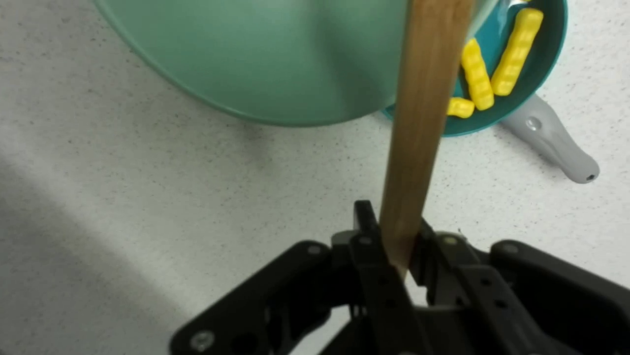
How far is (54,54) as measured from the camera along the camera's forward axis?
0.242 metres

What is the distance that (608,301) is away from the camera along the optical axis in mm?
94

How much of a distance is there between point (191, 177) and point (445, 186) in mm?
214

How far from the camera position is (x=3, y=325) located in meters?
0.436

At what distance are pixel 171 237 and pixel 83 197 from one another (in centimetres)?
8.1

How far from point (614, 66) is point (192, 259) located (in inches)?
15.02

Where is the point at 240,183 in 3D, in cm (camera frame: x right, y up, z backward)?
(-6.5, -0.4, -30.6)

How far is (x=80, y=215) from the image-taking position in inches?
13.01

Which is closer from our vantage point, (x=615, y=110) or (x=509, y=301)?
(x=509, y=301)

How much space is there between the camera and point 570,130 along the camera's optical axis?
27.1 centimetres

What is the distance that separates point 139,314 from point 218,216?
0.649ft

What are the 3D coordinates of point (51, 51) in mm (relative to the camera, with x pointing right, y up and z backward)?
(-177, 85, -241)

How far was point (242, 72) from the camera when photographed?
0.185 m

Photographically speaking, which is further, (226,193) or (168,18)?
(226,193)

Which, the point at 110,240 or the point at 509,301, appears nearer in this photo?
the point at 509,301

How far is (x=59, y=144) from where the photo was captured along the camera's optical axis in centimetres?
28.5

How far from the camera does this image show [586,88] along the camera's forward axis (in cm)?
25.1

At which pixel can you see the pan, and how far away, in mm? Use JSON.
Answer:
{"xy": [544, 58], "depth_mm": 221}
